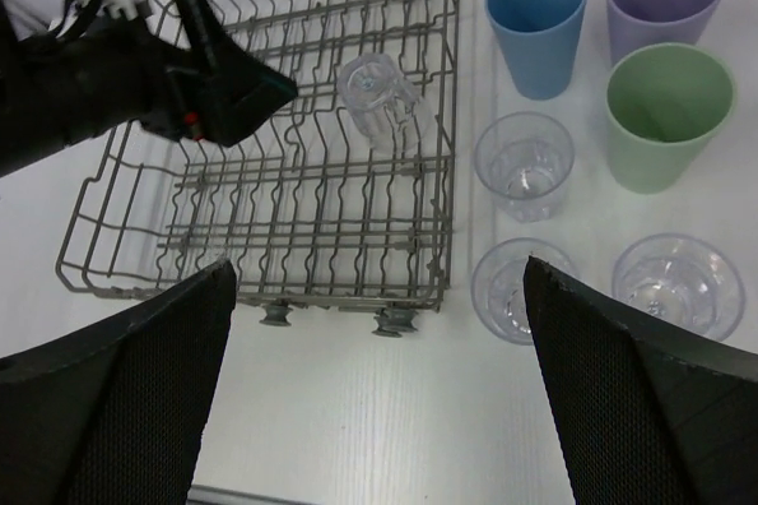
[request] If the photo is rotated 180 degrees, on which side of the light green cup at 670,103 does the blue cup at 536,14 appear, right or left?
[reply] right
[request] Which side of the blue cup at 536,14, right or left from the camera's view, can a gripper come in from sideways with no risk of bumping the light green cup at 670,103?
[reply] left
